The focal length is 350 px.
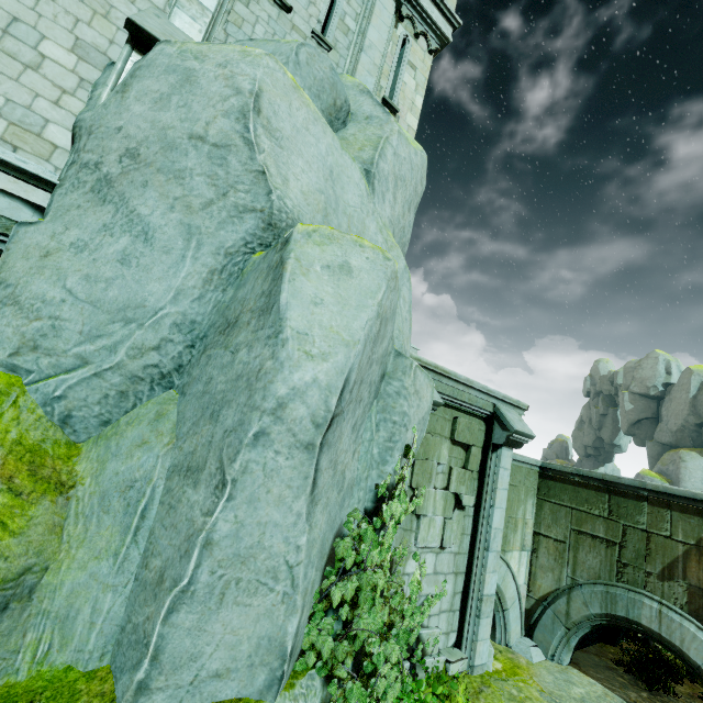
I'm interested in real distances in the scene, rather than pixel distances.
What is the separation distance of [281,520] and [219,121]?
161 inches

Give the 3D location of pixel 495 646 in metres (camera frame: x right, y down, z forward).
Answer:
(3.70, 7.56, 9.02)

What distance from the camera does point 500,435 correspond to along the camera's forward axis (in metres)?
8.39

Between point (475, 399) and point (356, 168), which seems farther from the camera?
point (475, 399)

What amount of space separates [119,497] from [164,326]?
1.64m

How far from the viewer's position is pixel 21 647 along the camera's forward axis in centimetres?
262

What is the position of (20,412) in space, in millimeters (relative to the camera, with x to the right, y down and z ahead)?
(-3071, 565, 3260)

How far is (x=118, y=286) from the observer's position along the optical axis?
142 inches

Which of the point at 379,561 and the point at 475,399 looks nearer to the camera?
the point at 379,561

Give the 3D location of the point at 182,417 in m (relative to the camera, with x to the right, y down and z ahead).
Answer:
(-1.60, 0.63, 3.34)

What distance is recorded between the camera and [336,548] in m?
3.24

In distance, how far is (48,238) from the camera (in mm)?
3750

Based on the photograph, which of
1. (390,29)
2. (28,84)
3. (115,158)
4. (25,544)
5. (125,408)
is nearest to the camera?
(25,544)

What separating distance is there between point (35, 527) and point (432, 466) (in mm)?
6415

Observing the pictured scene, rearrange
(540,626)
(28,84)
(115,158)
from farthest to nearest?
(540,626)
(28,84)
(115,158)

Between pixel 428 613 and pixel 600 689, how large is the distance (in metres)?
5.10

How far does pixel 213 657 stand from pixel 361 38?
1047 centimetres

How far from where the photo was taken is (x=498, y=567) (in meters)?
8.11

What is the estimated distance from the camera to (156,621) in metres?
2.61

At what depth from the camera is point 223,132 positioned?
3.83 metres

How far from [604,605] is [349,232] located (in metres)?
10.4

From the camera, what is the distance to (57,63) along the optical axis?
445 centimetres
